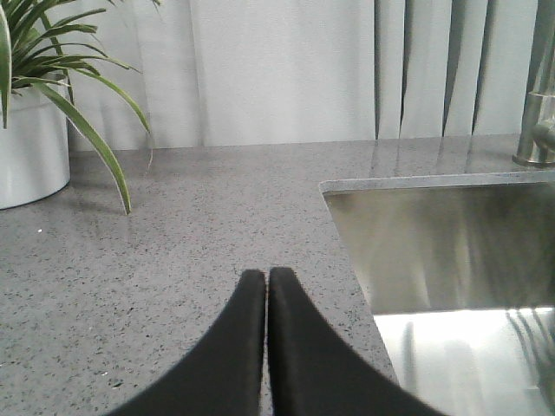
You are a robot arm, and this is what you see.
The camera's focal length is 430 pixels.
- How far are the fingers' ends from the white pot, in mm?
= 446
